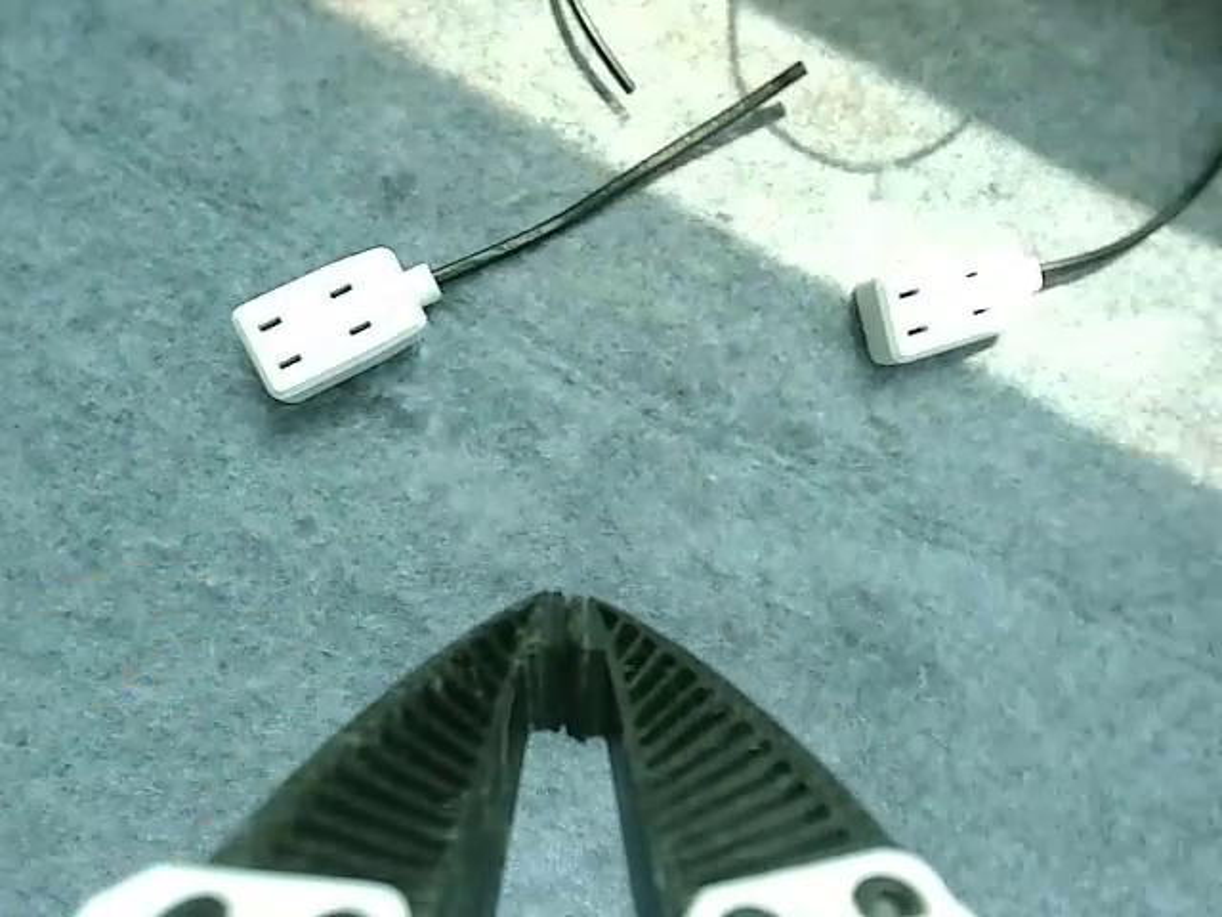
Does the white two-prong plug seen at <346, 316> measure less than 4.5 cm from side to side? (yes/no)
Yes.

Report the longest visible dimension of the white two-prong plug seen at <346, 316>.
5.7 cm.

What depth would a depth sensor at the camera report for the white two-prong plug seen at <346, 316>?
25.2 cm.

